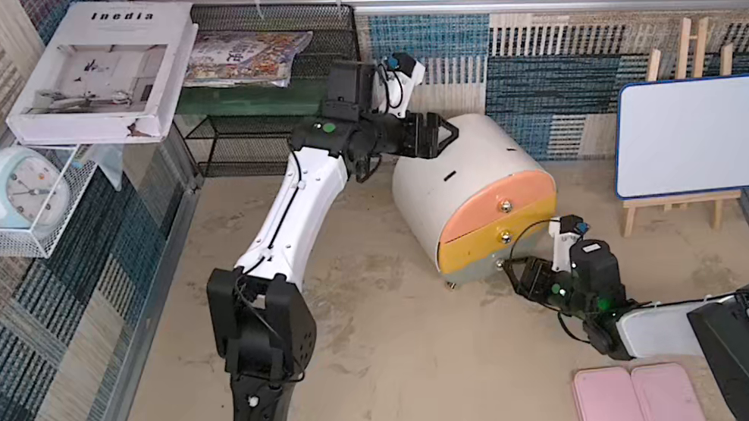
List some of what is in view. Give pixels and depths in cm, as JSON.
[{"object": "wooden easel", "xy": [700, 26], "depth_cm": 96.7}, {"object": "green book", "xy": [227, 101], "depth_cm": 95.2}, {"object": "blue framed whiteboard", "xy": [713, 131], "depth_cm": 102.4}, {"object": "colourful snack bag", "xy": [218, 58], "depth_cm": 85.7}, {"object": "white magazine box", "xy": [120, 66], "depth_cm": 77.3}, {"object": "black wire shelf", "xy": [224, 145], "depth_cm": 120.5}]
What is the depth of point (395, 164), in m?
0.965
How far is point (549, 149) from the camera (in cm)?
124.9
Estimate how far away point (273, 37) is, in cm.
95.0
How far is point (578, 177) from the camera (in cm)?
120.9
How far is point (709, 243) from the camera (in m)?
1.112
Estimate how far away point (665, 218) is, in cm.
113.0
